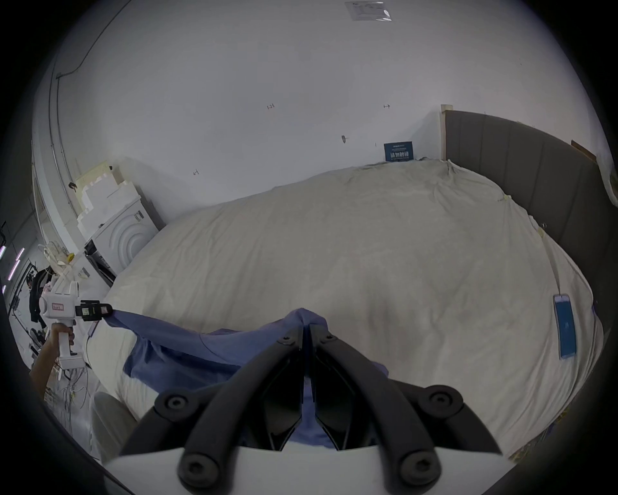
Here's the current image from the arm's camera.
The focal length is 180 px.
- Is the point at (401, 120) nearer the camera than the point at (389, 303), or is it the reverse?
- The point at (389, 303)
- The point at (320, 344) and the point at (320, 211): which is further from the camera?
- The point at (320, 211)
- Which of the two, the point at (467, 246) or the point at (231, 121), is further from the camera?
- The point at (231, 121)
